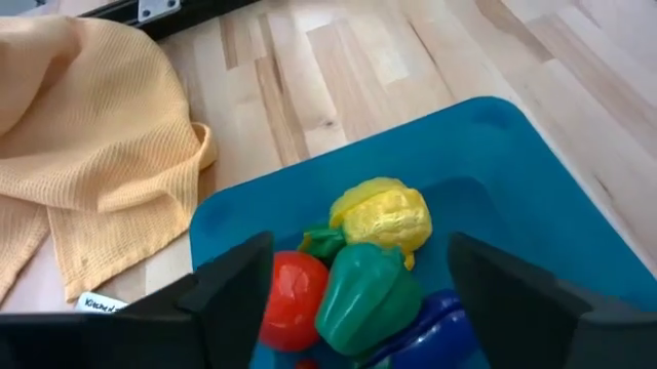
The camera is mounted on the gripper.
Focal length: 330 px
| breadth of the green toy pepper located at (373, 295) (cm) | 5 |
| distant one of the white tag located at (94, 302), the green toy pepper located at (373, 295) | white tag |
